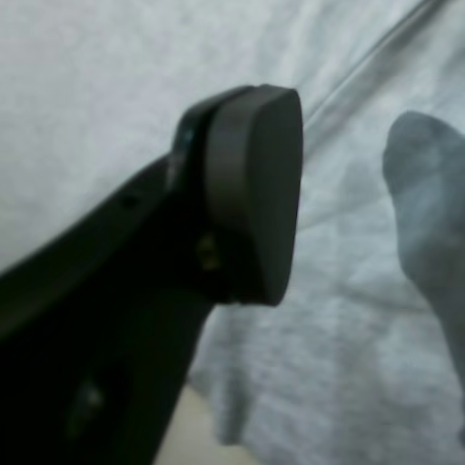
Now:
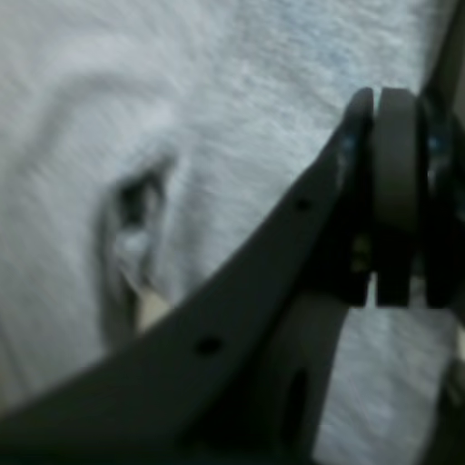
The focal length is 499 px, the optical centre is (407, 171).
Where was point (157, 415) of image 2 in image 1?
on the gripper
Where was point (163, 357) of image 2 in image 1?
on the gripper
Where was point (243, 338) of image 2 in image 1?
on the gripper
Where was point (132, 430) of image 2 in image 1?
on the gripper
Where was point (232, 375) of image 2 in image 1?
on the gripper
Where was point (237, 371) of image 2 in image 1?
on the gripper
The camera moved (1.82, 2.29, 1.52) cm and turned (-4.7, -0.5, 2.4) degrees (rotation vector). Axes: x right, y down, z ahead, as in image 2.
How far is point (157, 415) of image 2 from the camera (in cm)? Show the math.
Match in image 1: it moves with the camera, so can't triangulate
Depth by eye ≈ 4.8 cm
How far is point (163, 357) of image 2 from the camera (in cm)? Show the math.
Match in image 1: it moves with the camera, so can't triangulate
Depth by eye ≈ 5.5 cm
